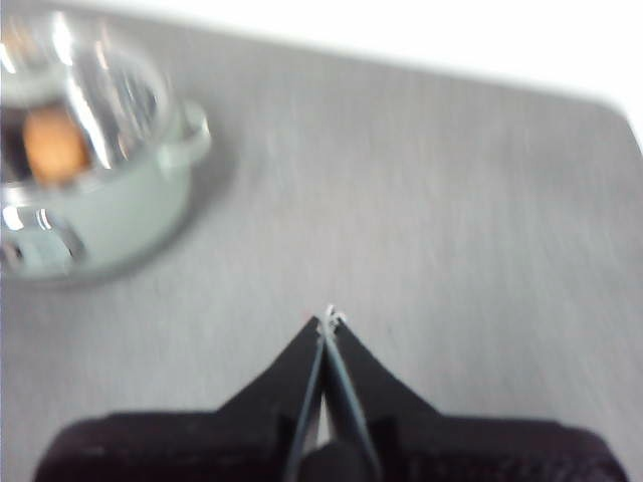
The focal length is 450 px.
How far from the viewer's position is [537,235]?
23.08 inches

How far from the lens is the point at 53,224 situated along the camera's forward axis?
1.239ft

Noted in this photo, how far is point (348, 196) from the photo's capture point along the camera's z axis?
0.59 metres

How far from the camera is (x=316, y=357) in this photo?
0.344 feet

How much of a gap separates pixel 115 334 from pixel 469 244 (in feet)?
1.34

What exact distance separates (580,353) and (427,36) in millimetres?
533

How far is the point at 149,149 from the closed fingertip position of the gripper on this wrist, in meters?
0.33

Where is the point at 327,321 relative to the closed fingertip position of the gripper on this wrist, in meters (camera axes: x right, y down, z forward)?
(-0.003, 0.060, 0.339)

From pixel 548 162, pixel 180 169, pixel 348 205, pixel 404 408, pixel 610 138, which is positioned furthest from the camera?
pixel 610 138

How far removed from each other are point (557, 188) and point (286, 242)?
0.40 meters

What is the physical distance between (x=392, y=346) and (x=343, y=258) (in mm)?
118

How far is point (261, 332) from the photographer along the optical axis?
17.97 inches

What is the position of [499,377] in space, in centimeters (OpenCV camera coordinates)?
(17.2, 13.9, 46.0)

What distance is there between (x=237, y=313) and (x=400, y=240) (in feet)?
0.71

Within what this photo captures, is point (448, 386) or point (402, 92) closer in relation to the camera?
point (448, 386)

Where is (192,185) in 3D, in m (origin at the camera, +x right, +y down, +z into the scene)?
(-0.171, -0.068, 0.565)

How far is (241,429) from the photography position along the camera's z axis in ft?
0.18

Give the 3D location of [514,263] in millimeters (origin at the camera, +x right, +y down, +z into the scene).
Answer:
(225, 29, 553)

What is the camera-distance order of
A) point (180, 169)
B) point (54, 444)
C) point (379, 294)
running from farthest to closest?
point (379, 294) > point (180, 169) > point (54, 444)

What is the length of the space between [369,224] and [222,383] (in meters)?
0.26

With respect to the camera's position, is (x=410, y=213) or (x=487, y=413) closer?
(x=487, y=413)

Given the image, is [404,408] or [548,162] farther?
[548,162]

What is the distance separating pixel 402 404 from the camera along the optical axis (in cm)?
8.4

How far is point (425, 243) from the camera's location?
55.5 cm

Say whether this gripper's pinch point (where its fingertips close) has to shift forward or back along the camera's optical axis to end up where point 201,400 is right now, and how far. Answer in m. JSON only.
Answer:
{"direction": "forward", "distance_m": 0.276}

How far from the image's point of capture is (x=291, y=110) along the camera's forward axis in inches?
26.73

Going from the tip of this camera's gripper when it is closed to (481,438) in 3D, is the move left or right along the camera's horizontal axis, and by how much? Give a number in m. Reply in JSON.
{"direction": "right", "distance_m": 0.019}
